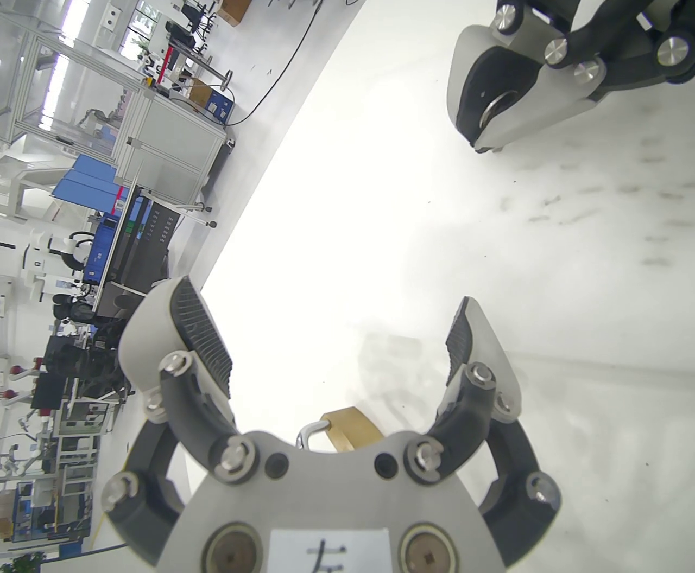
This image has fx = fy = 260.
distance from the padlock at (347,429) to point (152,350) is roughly 127mm
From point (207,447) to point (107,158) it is 3319mm.
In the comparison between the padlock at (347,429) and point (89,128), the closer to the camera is the padlock at (347,429).
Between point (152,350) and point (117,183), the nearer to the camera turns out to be point (152,350).
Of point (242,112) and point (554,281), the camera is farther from point (242,112).
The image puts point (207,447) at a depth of 60mm.
